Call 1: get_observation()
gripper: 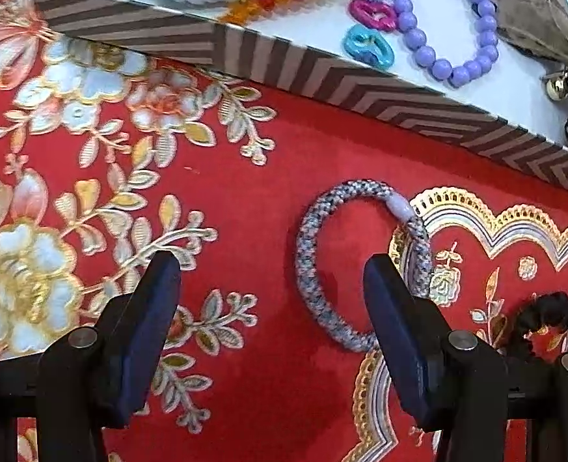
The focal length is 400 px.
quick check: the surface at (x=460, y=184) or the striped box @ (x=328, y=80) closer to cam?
The striped box @ (x=328, y=80).
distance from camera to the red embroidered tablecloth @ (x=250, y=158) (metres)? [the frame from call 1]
0.147 m.
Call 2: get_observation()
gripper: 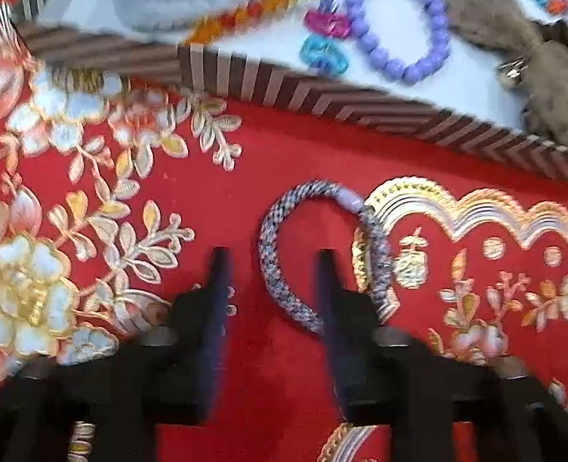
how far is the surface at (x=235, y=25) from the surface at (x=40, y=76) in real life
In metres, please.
0.097 m.
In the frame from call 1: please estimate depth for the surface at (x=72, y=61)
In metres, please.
0.139 m.
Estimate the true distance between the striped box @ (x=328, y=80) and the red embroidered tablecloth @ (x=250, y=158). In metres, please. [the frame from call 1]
0.041 m.
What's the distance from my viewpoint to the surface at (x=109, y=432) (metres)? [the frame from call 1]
0.129 m.
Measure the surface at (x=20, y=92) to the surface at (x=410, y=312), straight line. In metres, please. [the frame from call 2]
0.205 m.
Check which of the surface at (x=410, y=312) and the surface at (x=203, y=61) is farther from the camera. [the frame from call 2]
The surface at (x=410, y=312).
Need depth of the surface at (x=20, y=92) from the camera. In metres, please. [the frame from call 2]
0.151 m.
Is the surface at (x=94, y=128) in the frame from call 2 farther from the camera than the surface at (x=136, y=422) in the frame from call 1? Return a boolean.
True
